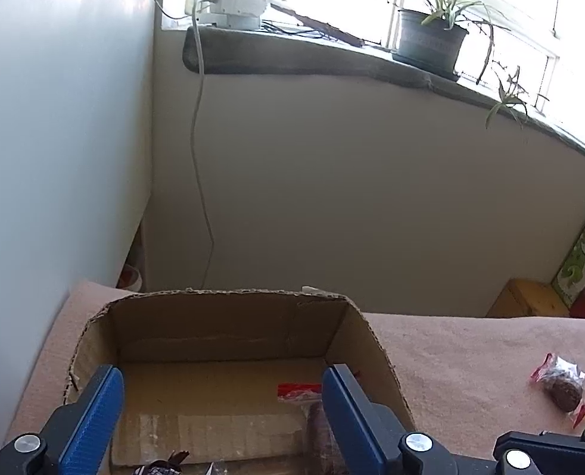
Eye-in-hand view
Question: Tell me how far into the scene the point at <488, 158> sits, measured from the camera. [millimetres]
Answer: About 707 millimetres from the camera.

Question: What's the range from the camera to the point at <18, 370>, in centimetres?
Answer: Roughly 18.5 centimetres.

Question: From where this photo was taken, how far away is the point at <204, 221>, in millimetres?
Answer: It's about 696 millimetres away.

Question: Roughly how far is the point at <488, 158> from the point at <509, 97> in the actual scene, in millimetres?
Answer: roughly 220 millimetres

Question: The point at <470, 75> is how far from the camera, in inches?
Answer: Close to 26.3 inches.

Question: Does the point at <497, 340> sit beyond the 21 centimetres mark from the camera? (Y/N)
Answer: Y.

